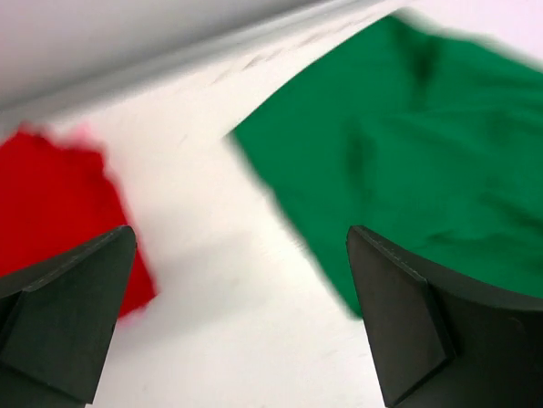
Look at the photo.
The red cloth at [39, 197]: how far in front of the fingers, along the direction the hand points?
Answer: 11.2 cm
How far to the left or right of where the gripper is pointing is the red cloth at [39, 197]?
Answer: 18.2 cm left
